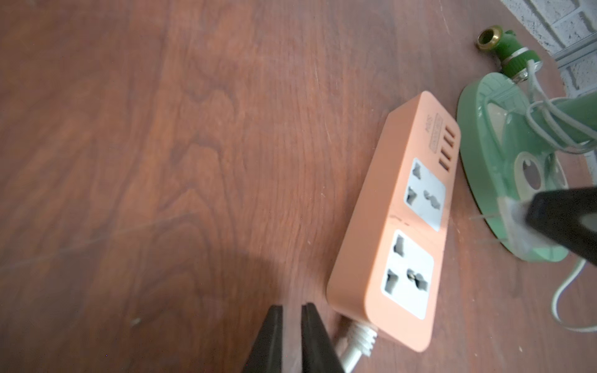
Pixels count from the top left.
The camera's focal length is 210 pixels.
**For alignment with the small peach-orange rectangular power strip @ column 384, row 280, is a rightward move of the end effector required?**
yes

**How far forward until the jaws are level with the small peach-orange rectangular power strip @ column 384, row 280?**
0.9cm.

